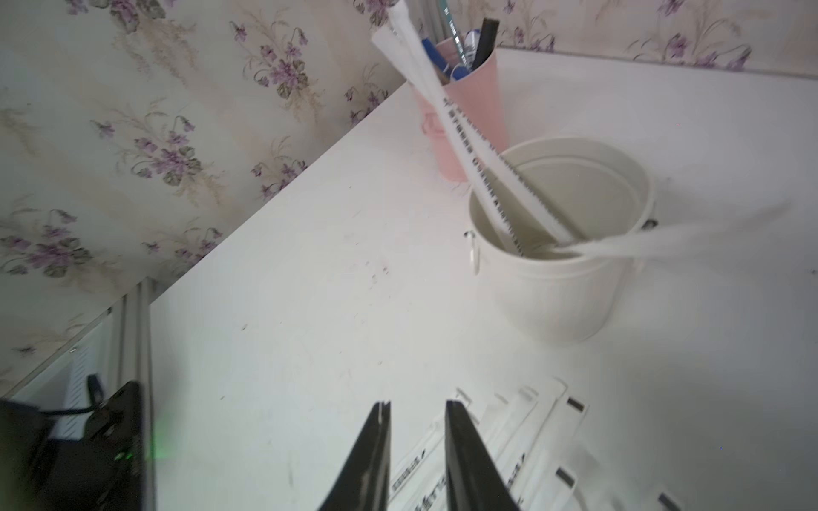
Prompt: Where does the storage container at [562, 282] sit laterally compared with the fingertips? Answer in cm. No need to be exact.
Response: right: 8 centimetres

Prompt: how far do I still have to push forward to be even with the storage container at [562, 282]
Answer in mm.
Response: approximately 68 millimetres

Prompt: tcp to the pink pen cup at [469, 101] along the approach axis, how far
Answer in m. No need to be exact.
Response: approximately 0.25 metres

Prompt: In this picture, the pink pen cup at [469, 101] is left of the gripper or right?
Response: right

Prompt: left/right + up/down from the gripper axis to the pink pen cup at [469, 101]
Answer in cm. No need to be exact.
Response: right: 5 centimetres, up: 9 centimetres

